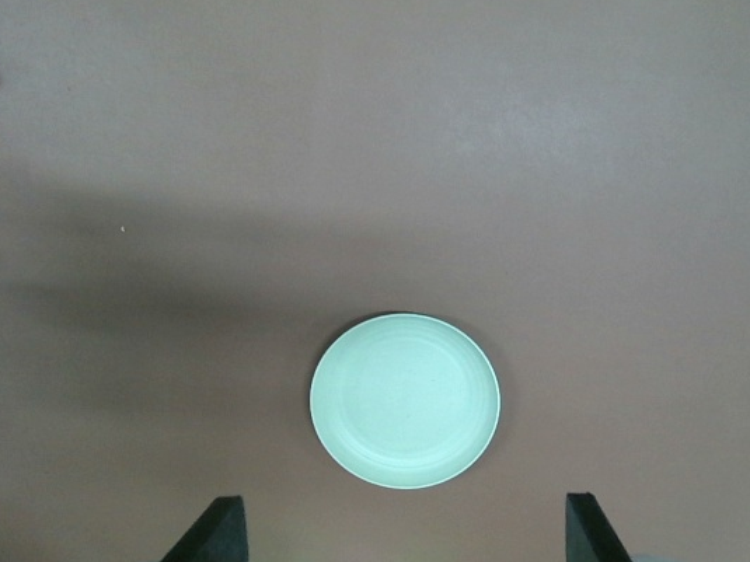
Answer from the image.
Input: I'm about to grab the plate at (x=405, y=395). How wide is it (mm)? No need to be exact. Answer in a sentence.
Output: The width of the plate at (x=405, y=395) is 223mm.
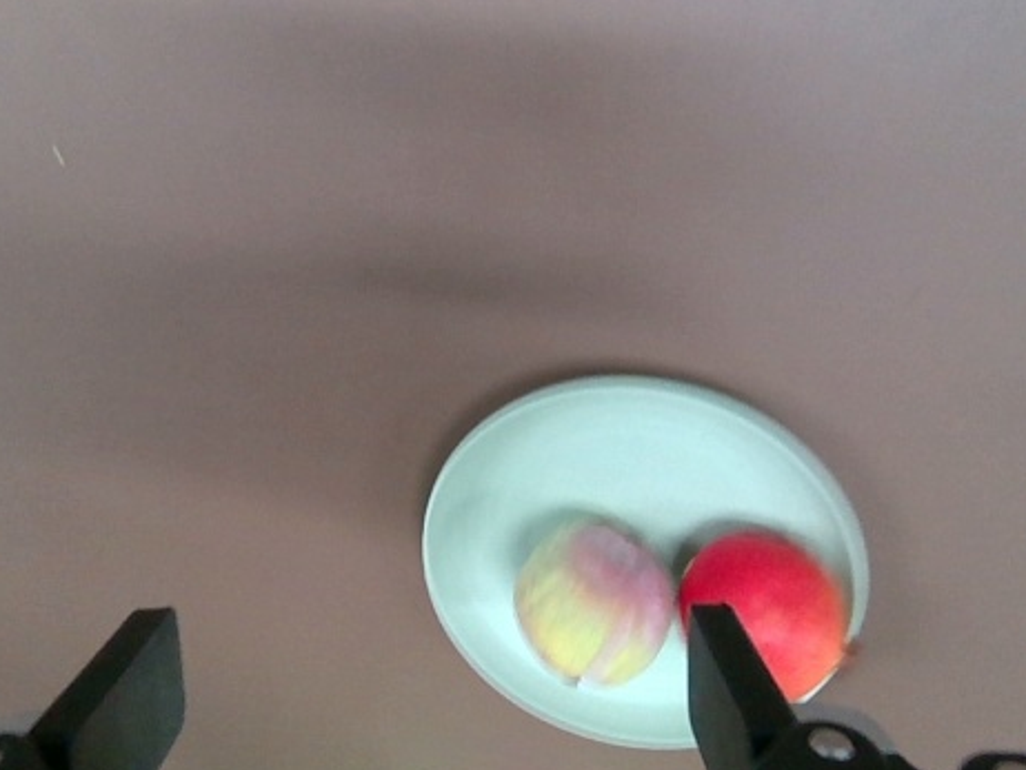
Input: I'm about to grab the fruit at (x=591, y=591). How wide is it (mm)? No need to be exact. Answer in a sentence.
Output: The width of the fruit at (x=591, y=591) is 74mm.
